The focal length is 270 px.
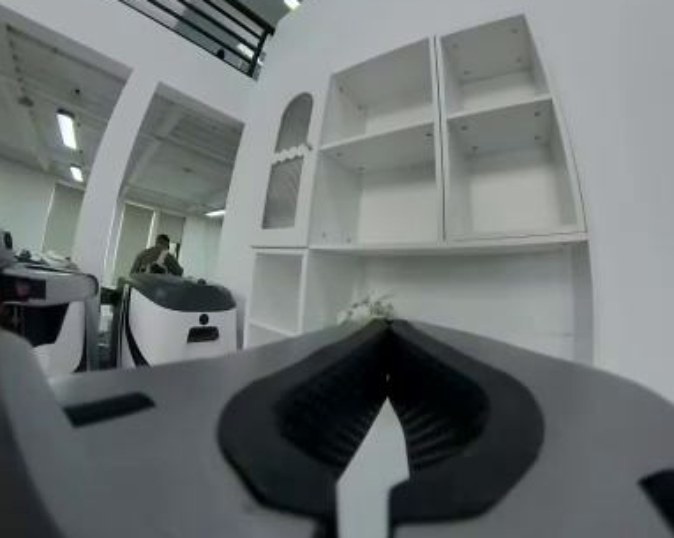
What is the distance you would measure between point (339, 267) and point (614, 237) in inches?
31.39

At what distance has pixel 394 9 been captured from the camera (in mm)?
969

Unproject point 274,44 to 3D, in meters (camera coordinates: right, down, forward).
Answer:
(-0.715, -2.069, 1.989)

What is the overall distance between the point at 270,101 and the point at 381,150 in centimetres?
149.1

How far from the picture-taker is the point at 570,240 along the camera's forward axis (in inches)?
14.80

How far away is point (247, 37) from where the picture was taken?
217.6 centimetres

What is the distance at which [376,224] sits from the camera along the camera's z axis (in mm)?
942

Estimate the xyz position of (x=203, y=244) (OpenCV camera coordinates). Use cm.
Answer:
(-328.0, -48.7, 648.1)

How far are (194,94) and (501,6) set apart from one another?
7.128ft

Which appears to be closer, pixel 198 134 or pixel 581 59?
pixel 581 59

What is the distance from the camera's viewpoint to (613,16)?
0.302 meters

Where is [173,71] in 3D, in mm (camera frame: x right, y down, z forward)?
(-1344, -1386, 1578)

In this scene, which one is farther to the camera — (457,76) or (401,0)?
(401,0)

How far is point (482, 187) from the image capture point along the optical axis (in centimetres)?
69.3

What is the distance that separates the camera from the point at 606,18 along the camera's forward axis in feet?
1.054

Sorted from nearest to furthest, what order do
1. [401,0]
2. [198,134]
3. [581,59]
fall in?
[581,59] → [401,0] → [198,134]

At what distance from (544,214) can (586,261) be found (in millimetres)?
257

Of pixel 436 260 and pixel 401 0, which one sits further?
pixel 401 0

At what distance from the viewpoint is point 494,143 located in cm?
60.9

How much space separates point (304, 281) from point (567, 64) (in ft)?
3.498

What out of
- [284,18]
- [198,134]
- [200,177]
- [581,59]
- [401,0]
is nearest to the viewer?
[581,59]

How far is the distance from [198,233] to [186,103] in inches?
208.32

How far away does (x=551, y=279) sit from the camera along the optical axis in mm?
587
